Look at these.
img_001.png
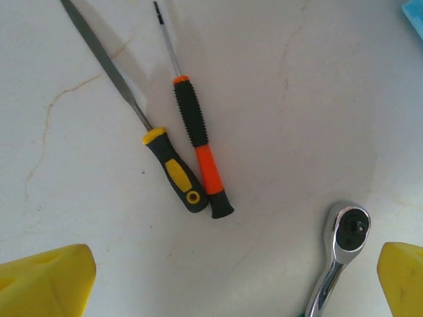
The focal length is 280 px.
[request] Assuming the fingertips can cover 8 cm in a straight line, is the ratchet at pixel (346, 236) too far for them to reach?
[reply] Yes.
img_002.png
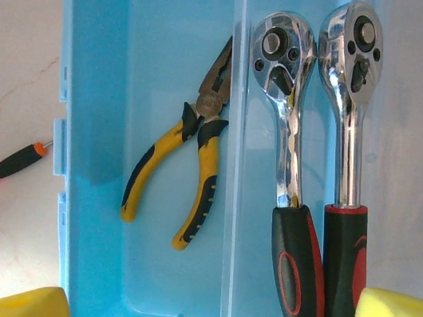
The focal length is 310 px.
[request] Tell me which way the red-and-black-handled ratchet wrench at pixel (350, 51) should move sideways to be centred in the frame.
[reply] left
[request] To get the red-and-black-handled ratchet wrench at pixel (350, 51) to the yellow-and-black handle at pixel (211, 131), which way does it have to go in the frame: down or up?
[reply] down
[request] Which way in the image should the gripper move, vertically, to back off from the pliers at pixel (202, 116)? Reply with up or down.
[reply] down
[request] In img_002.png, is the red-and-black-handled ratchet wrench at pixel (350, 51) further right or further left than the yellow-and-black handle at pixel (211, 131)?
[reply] right
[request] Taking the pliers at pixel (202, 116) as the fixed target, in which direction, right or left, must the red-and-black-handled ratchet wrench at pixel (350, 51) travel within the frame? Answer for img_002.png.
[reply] left
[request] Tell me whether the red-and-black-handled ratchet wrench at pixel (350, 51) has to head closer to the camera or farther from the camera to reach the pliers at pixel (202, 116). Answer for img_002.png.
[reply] farther
